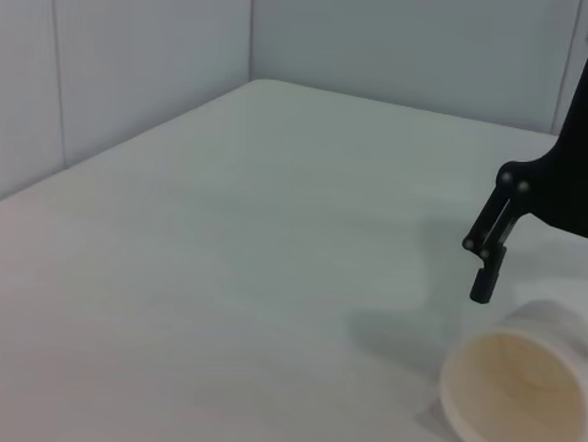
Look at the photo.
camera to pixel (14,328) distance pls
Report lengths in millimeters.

Approx. 450 millimeters.

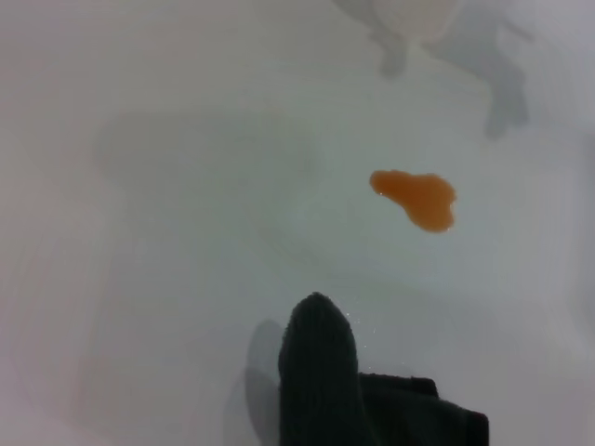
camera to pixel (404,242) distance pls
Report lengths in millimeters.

Approx. 274 millimeters.

